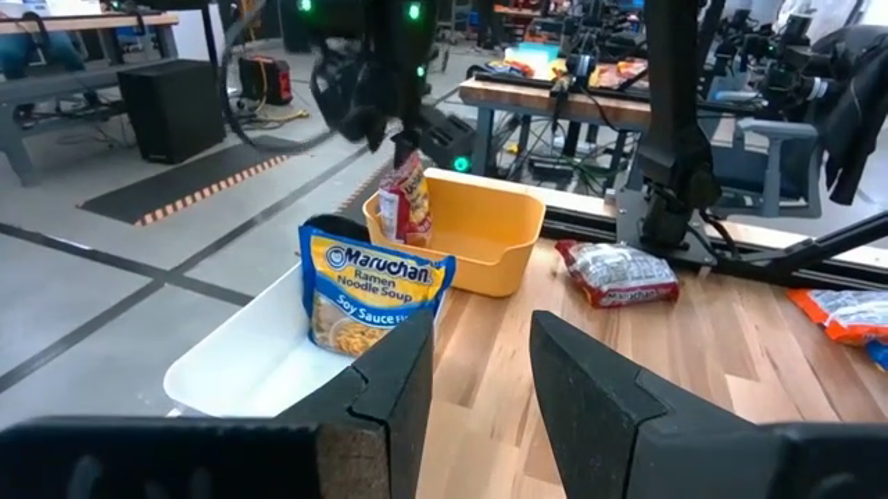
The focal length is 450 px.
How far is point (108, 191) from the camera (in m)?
2.55
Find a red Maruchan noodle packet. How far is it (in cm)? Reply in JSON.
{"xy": [620, 276], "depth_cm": 51.9}
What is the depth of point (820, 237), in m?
0.55
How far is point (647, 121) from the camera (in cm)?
143.4
